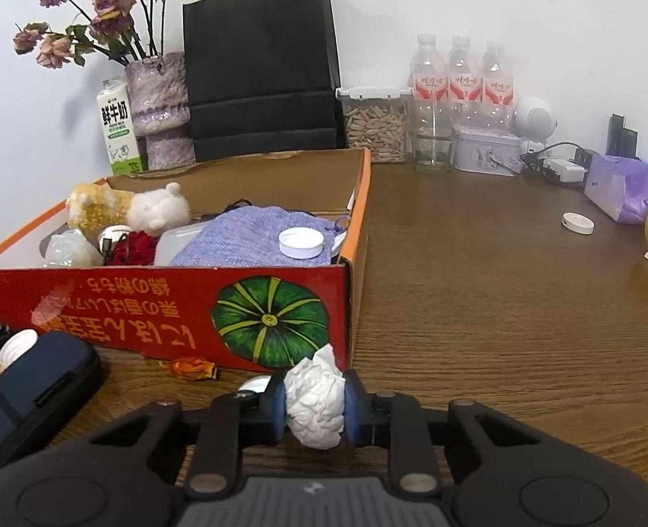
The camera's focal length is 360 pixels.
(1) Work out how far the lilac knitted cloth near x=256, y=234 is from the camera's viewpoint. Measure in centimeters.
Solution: 25.6
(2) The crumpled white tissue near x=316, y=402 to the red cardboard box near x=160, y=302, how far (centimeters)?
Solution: 10.6
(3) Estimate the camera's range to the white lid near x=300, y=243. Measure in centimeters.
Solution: 23.9
